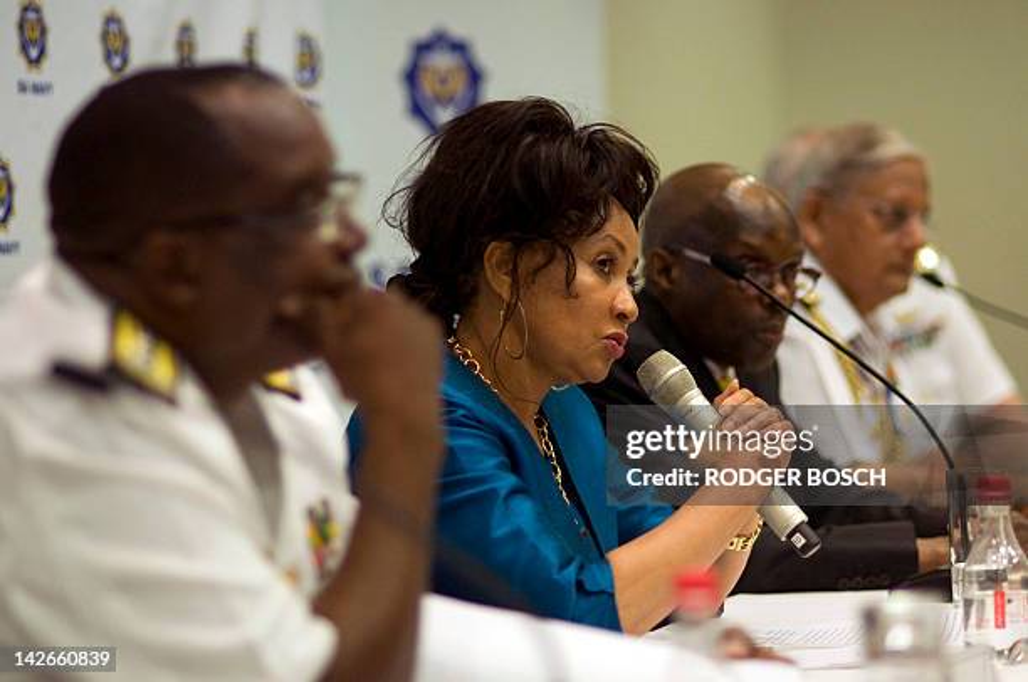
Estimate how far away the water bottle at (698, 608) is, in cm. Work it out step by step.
Edges: (703, 569), (697, 651)
True span: about 6.5 cm
Apparent span = sqrt((703 - 697)^2 + (651 - 569)^2) = 82 px
Focal length: about 3230 px
Depth = focal length * true span / apparent span = 3230 * 6.5 / 82 = 256.0 cm
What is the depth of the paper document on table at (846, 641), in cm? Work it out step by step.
Edges: (762, 642), (958, 621)
True span: about 26.7 cm
Apparent span = sqrt((958 - 762)^2 + (642 - 621)^2) = 197 px
Depth = focal length * true span / apparent span = 3230 * 26.7 / 197 = 437.8 cm
